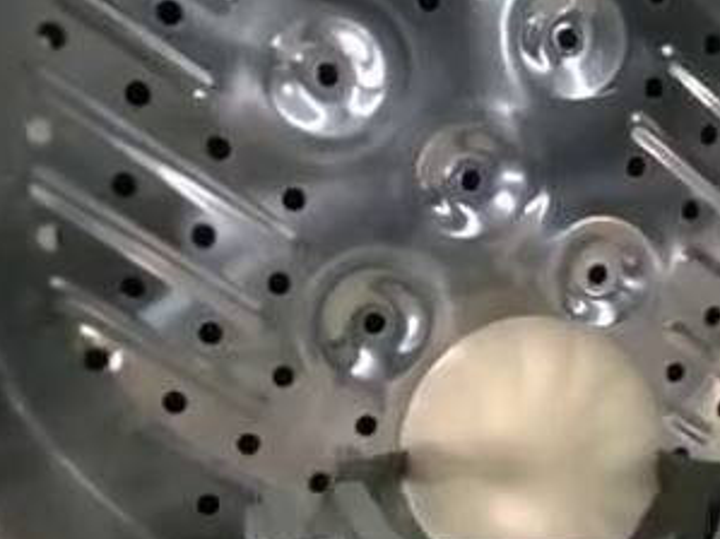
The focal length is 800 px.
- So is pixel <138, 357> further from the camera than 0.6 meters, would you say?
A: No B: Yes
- A
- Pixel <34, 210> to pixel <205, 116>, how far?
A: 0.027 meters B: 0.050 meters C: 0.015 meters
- B
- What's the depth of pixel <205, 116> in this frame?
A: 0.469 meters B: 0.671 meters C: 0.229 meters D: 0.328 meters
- C
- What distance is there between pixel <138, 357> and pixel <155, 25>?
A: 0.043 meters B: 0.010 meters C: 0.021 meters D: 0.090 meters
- D
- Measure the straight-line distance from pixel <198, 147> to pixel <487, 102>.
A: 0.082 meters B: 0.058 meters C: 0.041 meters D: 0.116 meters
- A
